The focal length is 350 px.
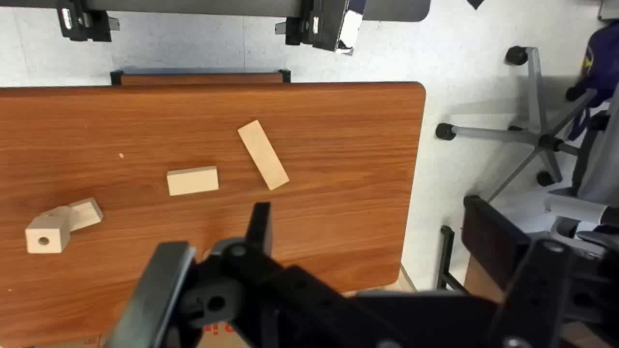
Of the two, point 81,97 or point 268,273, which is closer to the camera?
point 268,273

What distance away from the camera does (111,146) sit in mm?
418

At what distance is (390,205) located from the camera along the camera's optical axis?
0.549 metres

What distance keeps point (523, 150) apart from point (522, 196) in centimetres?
25.2

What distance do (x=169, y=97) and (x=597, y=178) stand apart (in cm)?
121.0

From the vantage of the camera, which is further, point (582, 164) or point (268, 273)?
point (582, 164)

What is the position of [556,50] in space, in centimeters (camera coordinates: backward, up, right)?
(-146.5, 51.7, 101.7)

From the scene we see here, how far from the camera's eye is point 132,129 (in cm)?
41.7

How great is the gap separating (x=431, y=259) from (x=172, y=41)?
145.4cm

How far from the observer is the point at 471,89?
142.6cm

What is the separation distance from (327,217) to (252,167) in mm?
139

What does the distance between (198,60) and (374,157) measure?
2.719 feet

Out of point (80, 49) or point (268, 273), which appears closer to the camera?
point (268, 273)

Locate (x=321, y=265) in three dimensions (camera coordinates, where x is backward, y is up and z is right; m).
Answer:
(-0.559, -0.143, 0.019)

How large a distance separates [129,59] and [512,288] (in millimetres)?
1213

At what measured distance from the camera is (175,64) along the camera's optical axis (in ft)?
3.646

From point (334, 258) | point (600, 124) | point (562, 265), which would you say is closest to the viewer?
point (562, 265)

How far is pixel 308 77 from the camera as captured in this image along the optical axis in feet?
4.050

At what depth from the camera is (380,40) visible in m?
1.250

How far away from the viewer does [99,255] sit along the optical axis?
46.3 centimetres

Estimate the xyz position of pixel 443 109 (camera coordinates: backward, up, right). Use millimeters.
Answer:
(-1430, 263, 538)

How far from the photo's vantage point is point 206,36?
3.619ft

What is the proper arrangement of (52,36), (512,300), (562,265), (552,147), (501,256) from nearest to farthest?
(512,300) < (562,265) < (501,256) < (52,36) < (552,147)
